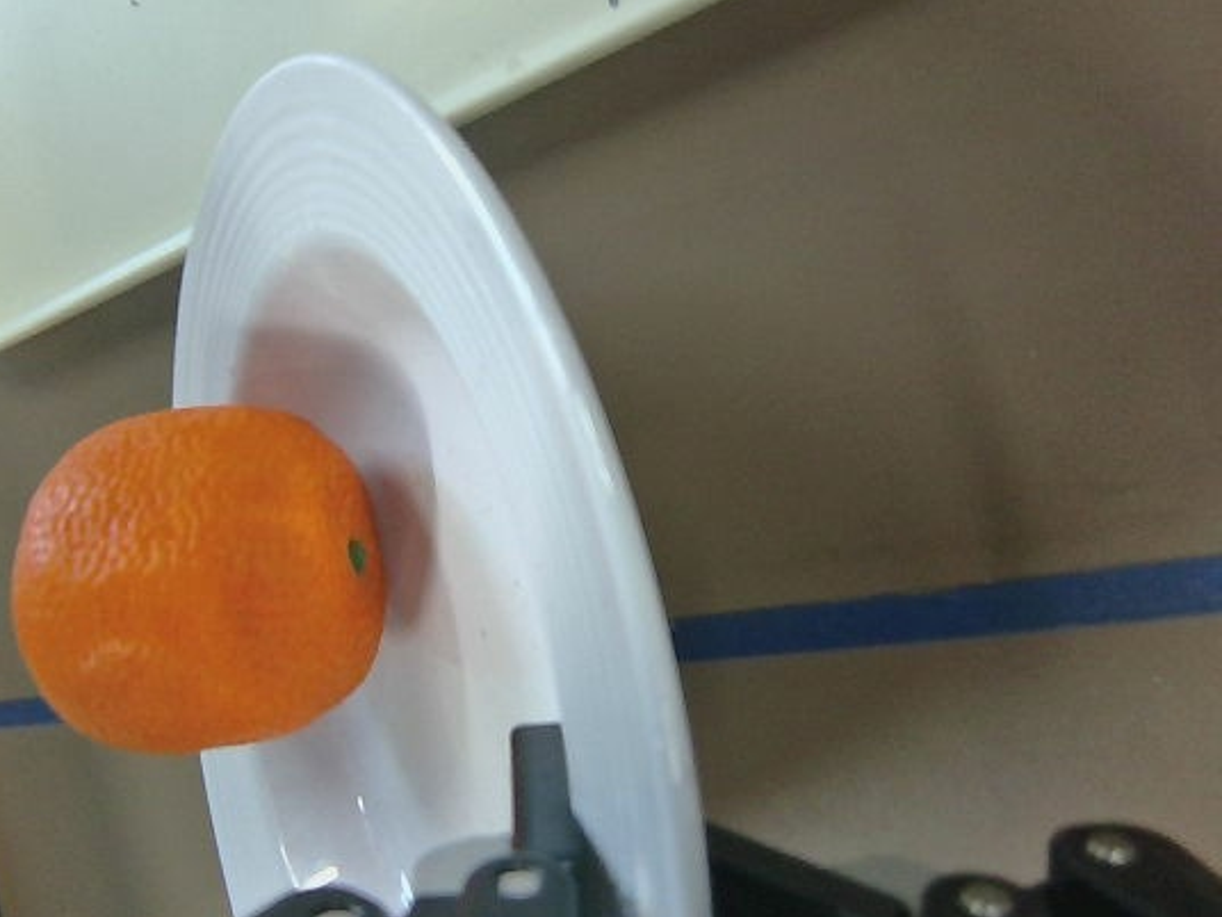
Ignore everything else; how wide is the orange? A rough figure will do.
65 millimeters
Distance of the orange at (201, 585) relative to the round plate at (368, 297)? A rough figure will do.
52 millimeters
